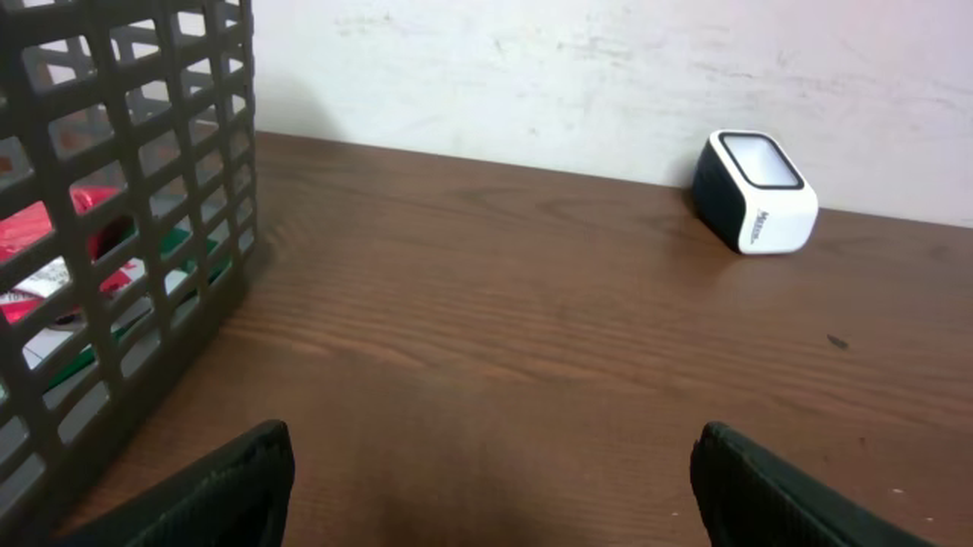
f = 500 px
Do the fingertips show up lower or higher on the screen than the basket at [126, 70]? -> Lower.
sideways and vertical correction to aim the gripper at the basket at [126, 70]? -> Left: 0.139 meters and up: 0.060 meters.
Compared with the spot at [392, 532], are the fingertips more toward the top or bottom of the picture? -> Top.
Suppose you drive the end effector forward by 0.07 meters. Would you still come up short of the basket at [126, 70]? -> Yes.
